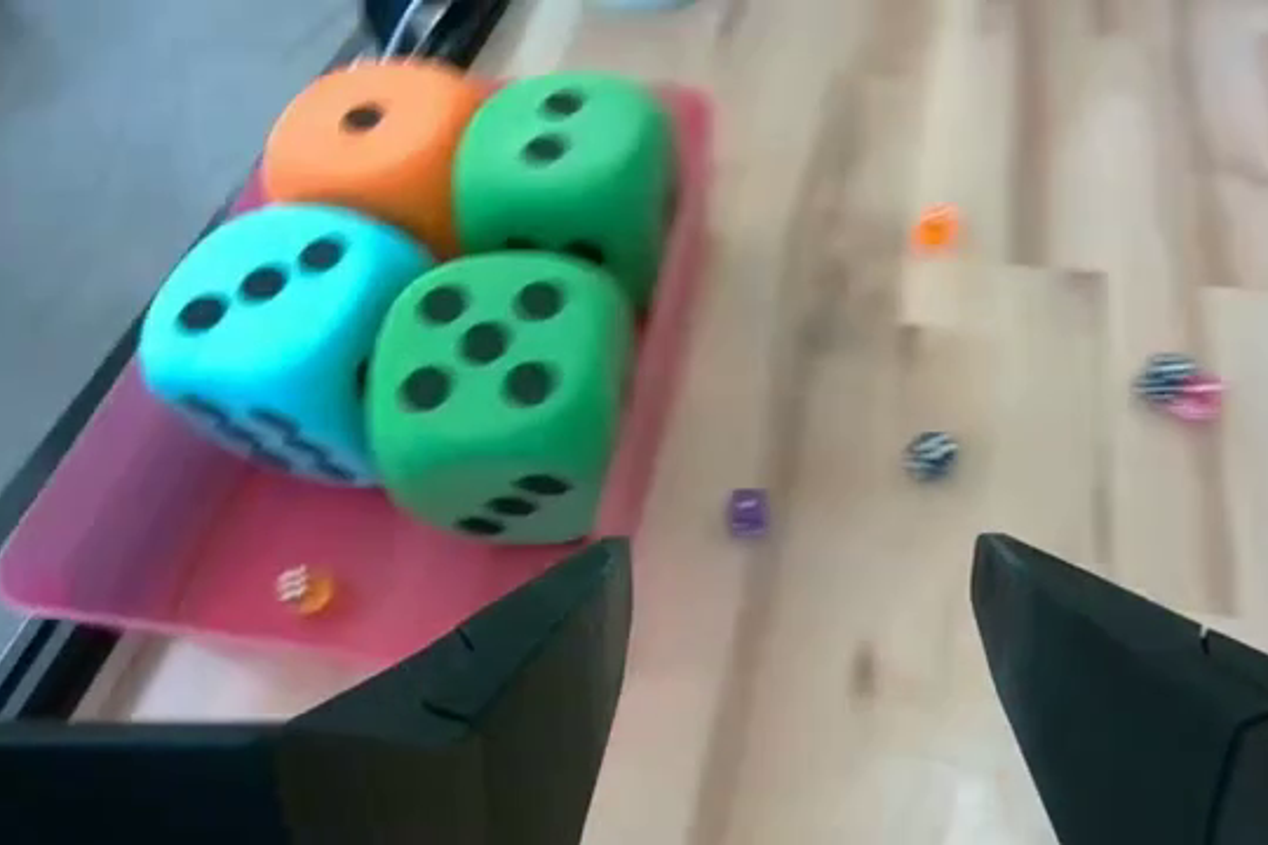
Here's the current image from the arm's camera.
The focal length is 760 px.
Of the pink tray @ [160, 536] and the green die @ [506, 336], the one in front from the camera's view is the green die.
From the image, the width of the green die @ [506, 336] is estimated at 8.0 centimetres.
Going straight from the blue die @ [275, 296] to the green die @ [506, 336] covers 8.6 centimetres.
